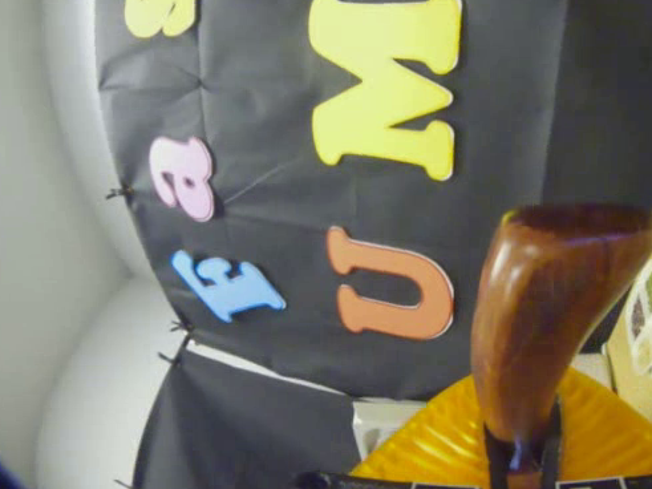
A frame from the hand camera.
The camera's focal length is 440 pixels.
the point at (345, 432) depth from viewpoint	1181 millimetres
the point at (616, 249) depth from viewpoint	62 millimetres
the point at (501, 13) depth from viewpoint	513 millimetres
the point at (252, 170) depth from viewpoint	967 millimetres
